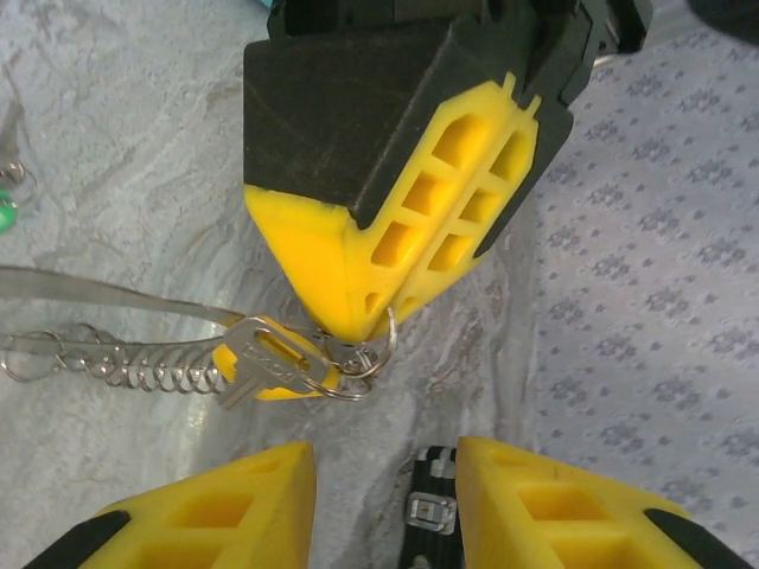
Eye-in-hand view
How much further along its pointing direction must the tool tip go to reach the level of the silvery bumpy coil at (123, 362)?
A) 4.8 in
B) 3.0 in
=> A)
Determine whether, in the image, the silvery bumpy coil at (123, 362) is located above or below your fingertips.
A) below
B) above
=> B)
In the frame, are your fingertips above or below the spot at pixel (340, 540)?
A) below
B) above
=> B)
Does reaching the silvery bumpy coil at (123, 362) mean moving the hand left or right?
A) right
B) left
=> B)
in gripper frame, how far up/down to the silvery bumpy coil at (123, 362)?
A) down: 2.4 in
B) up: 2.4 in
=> A)
